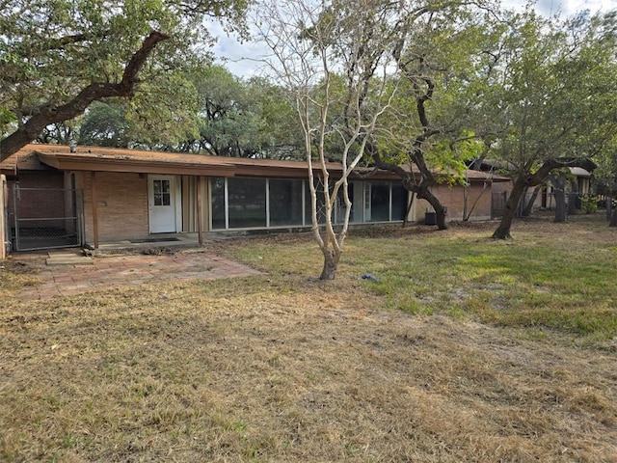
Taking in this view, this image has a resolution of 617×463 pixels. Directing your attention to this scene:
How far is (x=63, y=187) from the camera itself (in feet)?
44.0

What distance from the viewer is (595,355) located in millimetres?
3738

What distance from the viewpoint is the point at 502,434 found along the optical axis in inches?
98.3

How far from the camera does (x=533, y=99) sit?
397 inches

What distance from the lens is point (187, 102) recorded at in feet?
28.6

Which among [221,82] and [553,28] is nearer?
[553,28]

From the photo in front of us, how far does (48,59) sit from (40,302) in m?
3.96

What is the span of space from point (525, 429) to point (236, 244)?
9.42 meters

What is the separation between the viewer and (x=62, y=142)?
20938 mm

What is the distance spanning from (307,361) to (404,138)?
6.55m

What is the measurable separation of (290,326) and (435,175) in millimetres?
11716

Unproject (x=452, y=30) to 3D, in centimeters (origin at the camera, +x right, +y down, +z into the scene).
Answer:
(374, -521, 1058)

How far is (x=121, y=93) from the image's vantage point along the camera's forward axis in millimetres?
7234

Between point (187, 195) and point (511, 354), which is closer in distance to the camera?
point (511, 354)

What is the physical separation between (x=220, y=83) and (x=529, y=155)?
1662 cm

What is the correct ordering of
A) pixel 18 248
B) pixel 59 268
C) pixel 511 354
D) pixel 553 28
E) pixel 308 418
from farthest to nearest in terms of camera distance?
pixel 553 28, pixel 18 248, pixel 59 268, pixel 511 354, pixel 308 418

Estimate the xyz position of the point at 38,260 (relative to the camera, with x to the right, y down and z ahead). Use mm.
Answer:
(-5586, 607, 8430)

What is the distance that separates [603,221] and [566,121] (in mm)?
12171

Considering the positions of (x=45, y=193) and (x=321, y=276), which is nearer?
(x=321, y=276)

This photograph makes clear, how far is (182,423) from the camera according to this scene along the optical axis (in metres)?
2.60

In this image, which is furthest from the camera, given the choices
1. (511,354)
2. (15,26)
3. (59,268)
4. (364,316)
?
(59,268)

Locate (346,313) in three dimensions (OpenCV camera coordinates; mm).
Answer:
(473, 1023, 5066)

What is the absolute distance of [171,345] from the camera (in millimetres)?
3912
